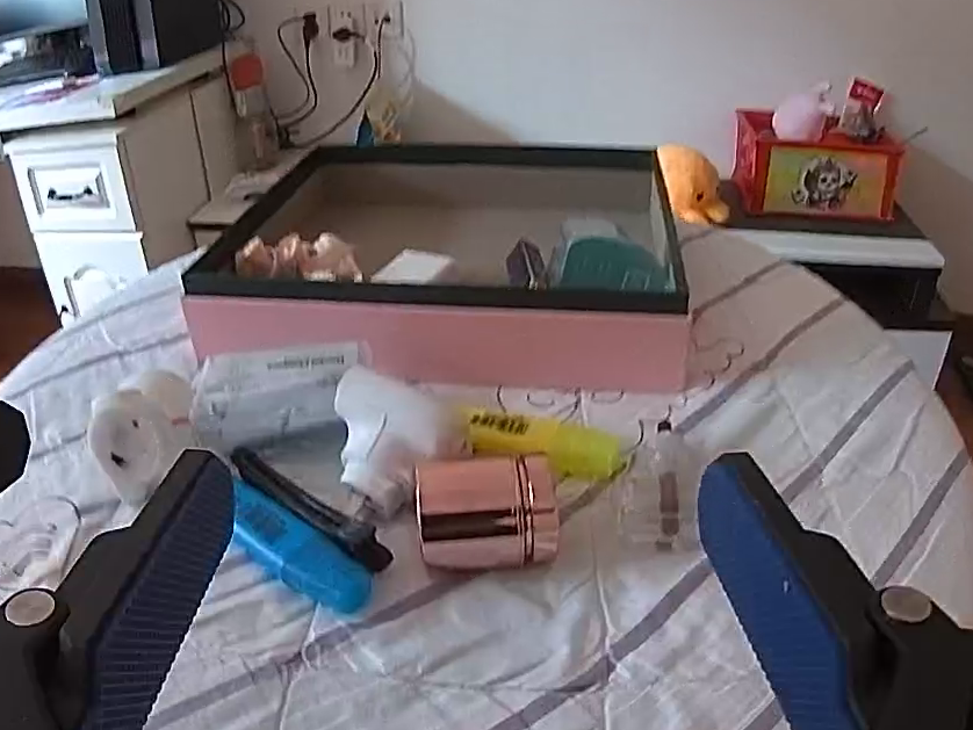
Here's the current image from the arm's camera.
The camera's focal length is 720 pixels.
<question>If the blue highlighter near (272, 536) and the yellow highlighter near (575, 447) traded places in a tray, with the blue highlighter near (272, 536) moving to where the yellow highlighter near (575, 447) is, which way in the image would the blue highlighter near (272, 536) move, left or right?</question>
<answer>right</answer>
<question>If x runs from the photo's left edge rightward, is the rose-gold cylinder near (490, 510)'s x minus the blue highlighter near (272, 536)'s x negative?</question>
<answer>no</answer>
